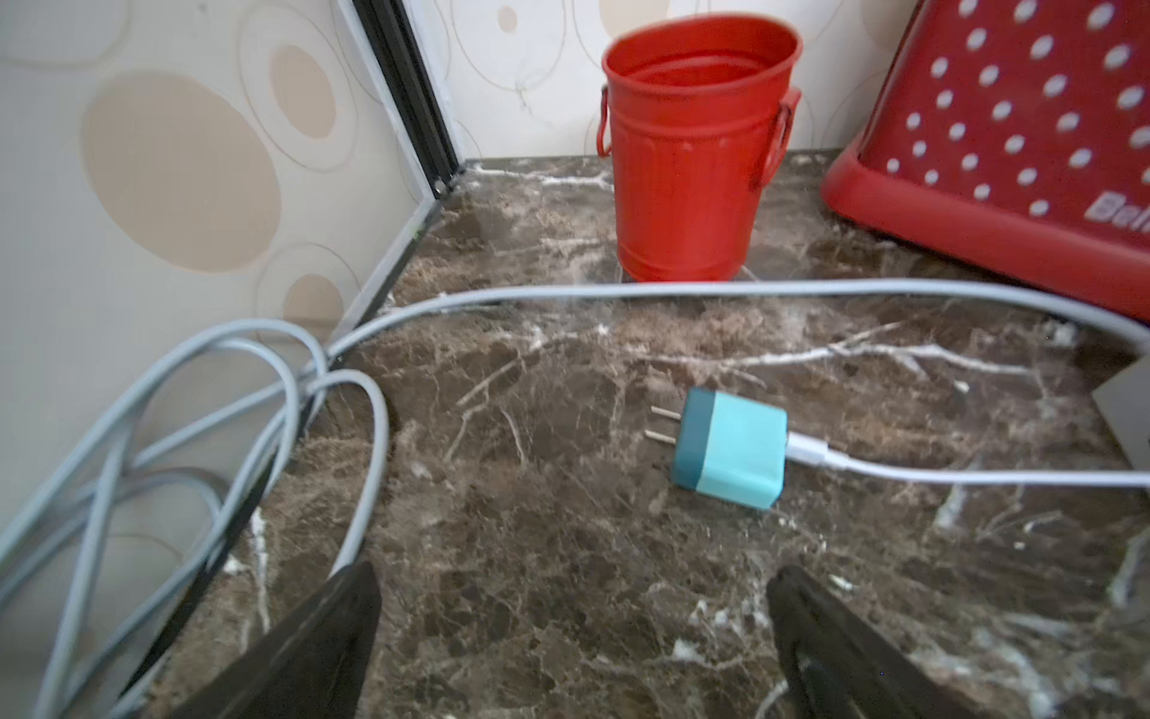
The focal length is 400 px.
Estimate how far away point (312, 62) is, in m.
0.314
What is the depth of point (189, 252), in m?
0.243
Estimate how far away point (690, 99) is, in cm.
18.3
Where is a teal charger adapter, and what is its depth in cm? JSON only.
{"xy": [732, 430], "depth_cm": 18.2}
